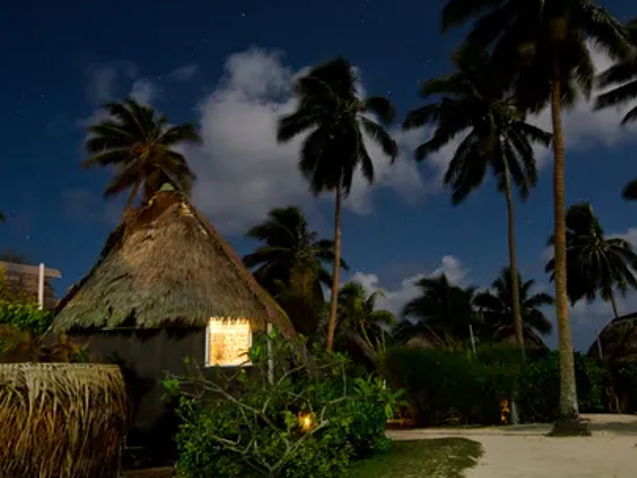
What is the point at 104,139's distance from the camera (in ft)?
97.3

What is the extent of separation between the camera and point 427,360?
1832 cm

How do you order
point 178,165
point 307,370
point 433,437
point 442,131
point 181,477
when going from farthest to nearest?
1. point 178,165
2. point 442,131
3. point 433,437
4. point 307,370
5. point 181,477

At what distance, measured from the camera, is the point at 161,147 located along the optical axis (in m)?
30.3

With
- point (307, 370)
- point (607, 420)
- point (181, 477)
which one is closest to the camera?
point (181, 477)

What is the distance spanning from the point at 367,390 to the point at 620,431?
738 cm

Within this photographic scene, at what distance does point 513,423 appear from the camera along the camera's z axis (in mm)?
18148

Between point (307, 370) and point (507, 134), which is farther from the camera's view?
point (507, 134)

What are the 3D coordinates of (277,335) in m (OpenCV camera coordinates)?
(-0.66, 1.57, 10.19)

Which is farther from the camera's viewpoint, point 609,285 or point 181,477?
point 609,285

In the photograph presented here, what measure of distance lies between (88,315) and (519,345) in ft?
52.2

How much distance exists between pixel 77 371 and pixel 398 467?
4.60 meters

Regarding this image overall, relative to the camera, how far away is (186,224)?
38.2 feet

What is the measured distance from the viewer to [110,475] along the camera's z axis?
8.05 meters

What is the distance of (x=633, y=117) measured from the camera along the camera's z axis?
2204 cm

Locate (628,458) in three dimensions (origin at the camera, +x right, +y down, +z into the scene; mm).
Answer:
(4574, 3238, 8962)

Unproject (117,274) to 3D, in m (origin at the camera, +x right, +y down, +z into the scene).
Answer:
(-3.45, 0.60, 10.90)

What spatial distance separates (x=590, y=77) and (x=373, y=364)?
1164 centimetres

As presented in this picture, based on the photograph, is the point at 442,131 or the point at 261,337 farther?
the point at 442,131

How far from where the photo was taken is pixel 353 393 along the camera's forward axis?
10.6 m

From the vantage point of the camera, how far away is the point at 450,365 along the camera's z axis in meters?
18.2

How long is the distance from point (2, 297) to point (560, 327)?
13704 mm

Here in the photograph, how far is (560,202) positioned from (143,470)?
1084cm
